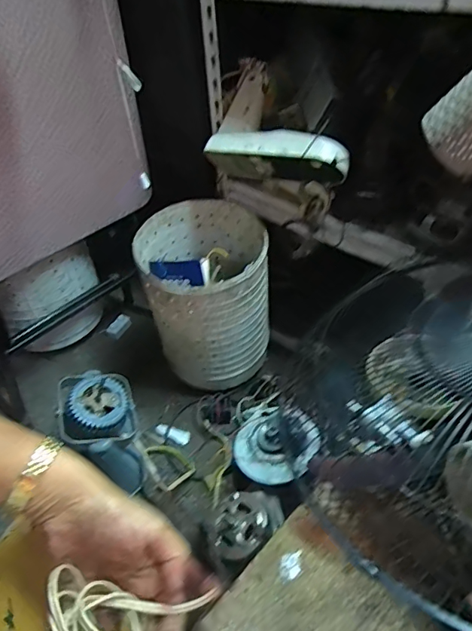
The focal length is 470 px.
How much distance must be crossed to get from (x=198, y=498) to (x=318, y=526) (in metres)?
0.43

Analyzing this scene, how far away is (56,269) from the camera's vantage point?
42.75 inches

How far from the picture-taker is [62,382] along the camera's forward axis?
0.92m

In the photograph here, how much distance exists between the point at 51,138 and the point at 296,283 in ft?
1.89

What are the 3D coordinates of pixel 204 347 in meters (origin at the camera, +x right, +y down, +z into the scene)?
(-0.065, 0.064, 0.949)

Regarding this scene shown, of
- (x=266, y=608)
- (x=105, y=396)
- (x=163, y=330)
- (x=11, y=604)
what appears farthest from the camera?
(x=163, y=330)

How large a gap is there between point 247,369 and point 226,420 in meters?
0.12

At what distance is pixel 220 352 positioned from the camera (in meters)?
0.97

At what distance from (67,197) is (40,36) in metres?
0.29

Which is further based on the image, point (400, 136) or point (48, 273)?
point (48, 273)

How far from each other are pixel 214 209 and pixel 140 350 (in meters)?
0.42

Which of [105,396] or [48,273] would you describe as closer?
[105,396]

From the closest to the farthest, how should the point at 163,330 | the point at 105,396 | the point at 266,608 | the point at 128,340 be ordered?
the point at 266,608 < the point at 105,396 < the point at 163,330 < the point at 128,340

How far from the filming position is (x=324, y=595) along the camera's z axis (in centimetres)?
50.4

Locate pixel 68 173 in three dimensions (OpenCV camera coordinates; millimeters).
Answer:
(-343, -291, 948)

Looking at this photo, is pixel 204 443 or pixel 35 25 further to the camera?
pixel 204 443

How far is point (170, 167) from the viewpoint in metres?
1.09

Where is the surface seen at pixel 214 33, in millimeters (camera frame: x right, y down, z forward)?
(-39, -490, 820)

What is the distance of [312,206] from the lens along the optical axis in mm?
865

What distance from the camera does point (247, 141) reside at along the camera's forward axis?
2.672ft

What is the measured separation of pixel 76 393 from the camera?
86.7 cm

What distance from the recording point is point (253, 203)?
3.180 feet

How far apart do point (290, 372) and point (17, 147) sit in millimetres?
713
